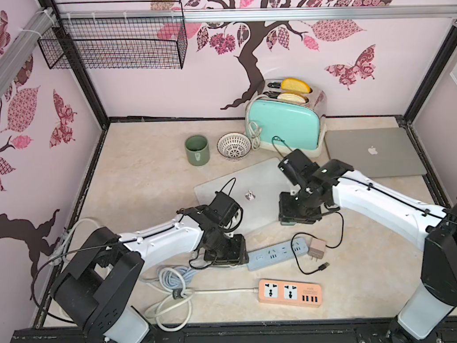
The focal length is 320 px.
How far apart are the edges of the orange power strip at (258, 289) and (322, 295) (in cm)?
16.2
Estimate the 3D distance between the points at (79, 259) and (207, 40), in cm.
77.9
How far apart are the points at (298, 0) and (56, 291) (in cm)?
90.2
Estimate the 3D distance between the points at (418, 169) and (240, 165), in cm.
59.8
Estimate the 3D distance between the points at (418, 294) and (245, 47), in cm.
82.0
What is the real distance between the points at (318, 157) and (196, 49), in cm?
55.1
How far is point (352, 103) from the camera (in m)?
1.194
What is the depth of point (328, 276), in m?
0.861
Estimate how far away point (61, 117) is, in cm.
99.8
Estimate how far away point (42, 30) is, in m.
0.848
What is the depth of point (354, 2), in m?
0.942
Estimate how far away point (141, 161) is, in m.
1.113
